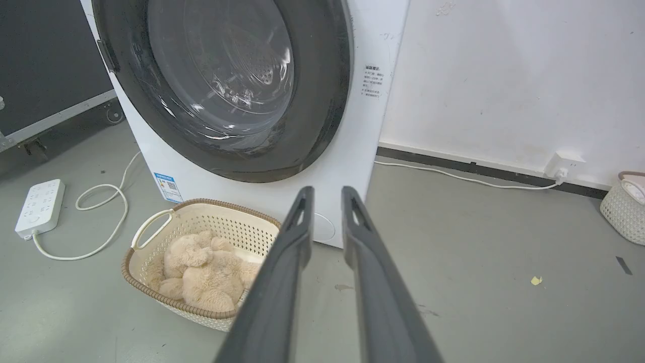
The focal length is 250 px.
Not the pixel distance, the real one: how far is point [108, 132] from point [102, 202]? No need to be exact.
0.56 m

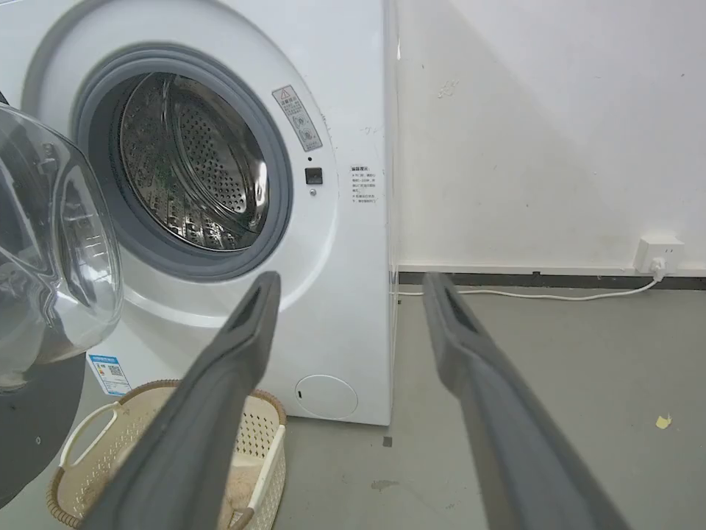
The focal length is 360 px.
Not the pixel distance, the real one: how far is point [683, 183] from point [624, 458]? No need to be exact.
0.70 m

